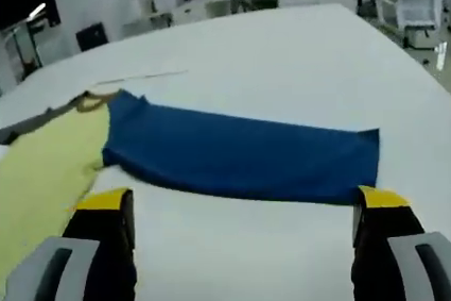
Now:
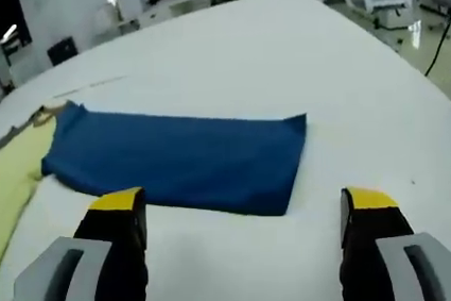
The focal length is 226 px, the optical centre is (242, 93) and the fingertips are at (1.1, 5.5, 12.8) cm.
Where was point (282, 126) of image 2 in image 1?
[358, 137]
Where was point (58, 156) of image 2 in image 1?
[122, 148]
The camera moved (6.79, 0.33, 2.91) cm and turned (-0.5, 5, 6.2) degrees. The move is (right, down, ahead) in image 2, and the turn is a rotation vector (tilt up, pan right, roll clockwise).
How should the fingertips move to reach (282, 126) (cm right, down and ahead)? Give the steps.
Match in image 1: (358, 137)
Lens distortion: too large to triangulate
Depth by eye ~ 18.4 cm
Right of the camera = (x - centre x) * depth / focal length = (282 - 242) * 18.4 / 226 = 3.3 cm
Down from the camera = (y - centre y) * depth / focal length = (126 - 93) * 18.4 / 226 = 2.7 cm
From the fingertips = (right, down, depth) - fingertips = (3.3, 2.7, 18.4) - (1.1, 5.5, 12.8) = (2.2, -2.8, 5.6) cm
Between the fingers? no
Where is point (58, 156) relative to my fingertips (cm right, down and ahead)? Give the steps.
Match in image 1: (122, 148)
Lens distortion: too large to triangulate
Depth by eye ~ 20.5 cm
Right of the camera ~ -23.2 cm
Down from the camera ~ 8.0 cm
From the fingertips = (right, down, depth) - fingertips = (-23.2, 8.0, 20.5) - (1.1, 5.5, 12.8) = (-24.3, 2.5, 7.7) cm
Between the fingers? no
